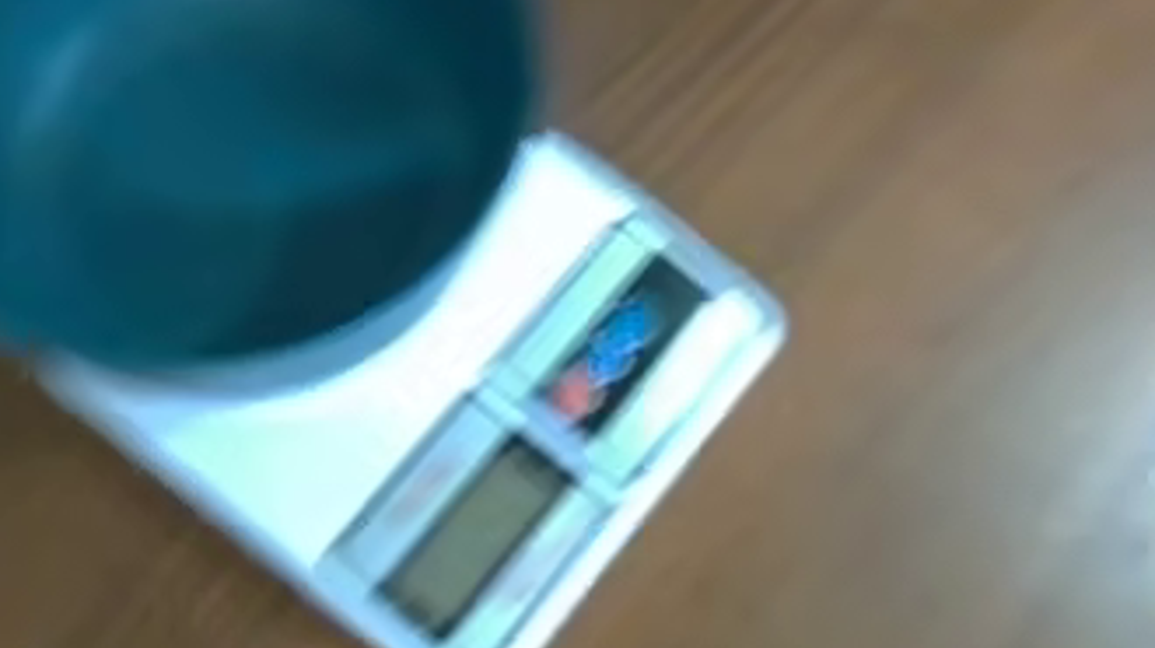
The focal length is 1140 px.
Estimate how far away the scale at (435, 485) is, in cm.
35.2
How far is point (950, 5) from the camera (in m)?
0.417
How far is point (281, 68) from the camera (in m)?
0.340
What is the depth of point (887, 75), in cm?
40.6
